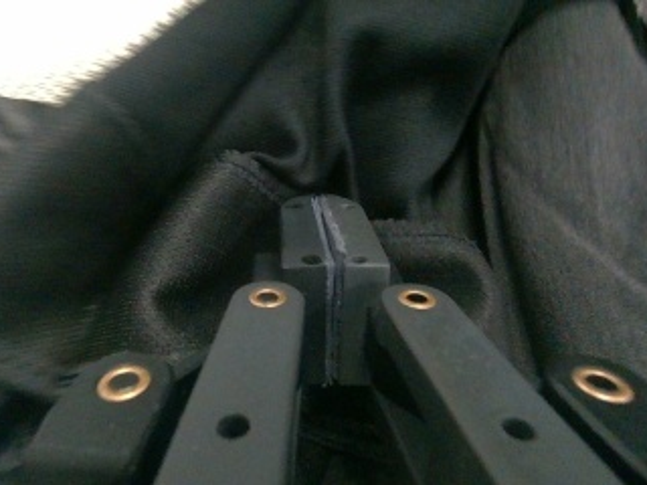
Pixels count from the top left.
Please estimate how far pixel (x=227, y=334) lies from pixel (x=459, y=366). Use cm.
Around 3 cm, point to point.
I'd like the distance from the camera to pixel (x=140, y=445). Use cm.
5 cm.
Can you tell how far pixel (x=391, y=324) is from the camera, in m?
About 0.08 m.
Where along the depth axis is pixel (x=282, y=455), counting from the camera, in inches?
I'd say 2 in.
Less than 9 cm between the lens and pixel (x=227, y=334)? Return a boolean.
true
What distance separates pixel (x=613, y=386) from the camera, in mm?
Depth: 65 mm.
